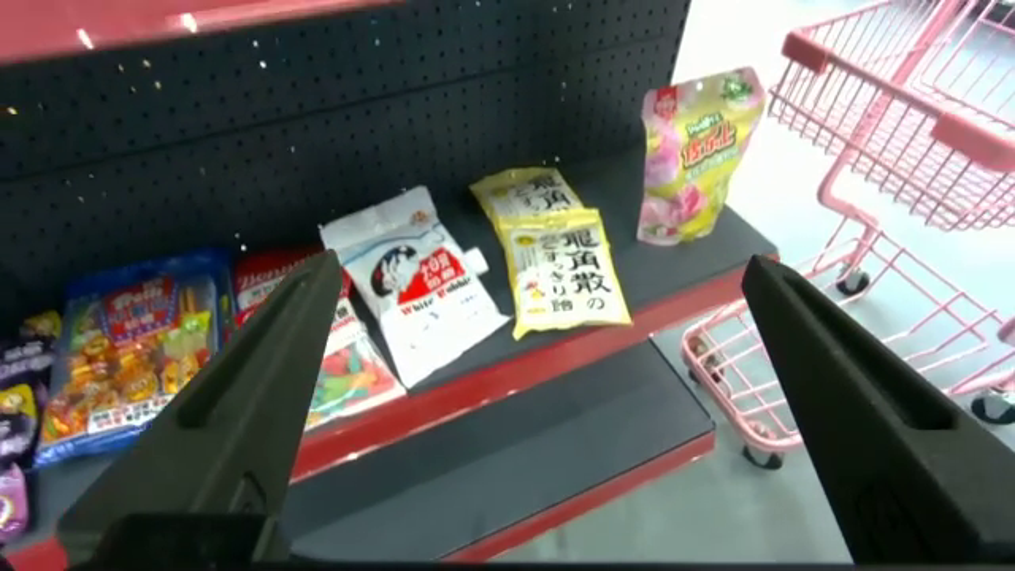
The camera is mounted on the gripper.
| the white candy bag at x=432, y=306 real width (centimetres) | 12.0 |
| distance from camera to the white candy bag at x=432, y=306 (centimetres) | 56.0 |
